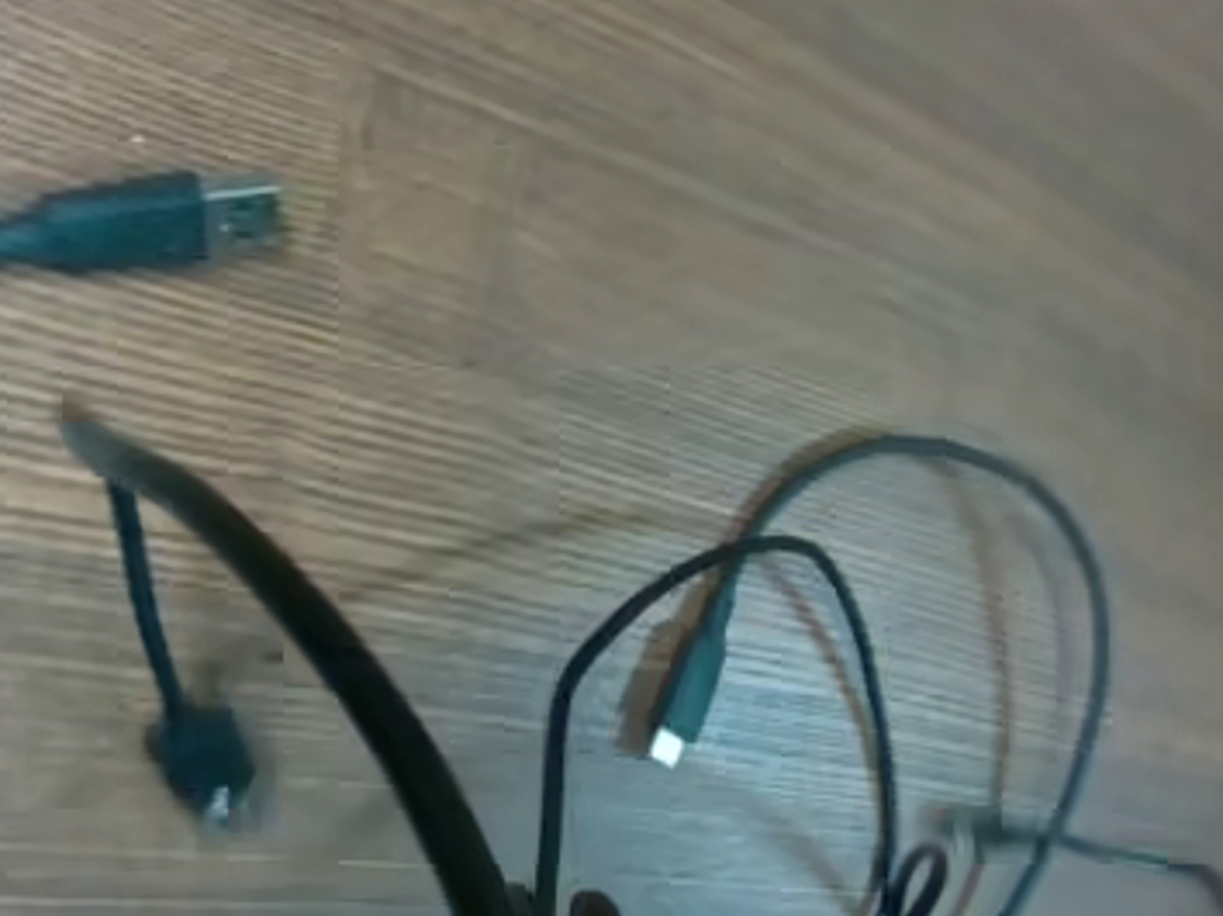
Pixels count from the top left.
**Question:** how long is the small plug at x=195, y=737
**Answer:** about 2.2 centimeters

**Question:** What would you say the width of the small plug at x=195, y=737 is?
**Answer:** about 1.5 centimeters

